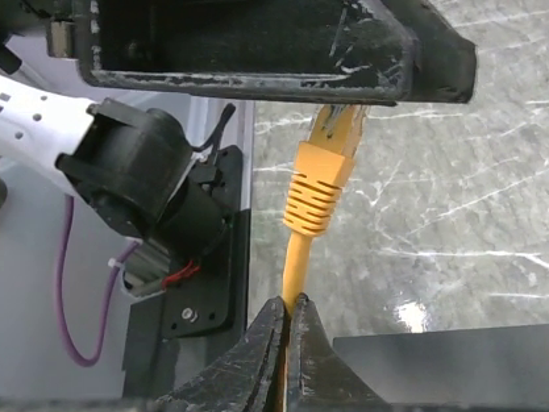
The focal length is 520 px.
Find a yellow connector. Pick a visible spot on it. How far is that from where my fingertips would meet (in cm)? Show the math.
Where the fingertips would meet: at (289, 311), depth ≈ 14.9 cm
Yellow connector: at (323, 165), depth ≈ 12.8 cm
Forward = object depth - fingertip depth = 12.8 - 14.9 = -2.1 cm
Right of the fingertips ≈ 0.9 cm
Down from the fingertips ≈ -3.9 cm
Total distance = √(forward² + right² + down²) = √((-2.1)² + 0.9² + (-3.9)²) = 4.5 cm
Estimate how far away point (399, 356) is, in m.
0.320
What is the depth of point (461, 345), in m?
0.305
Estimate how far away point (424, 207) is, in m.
0.395
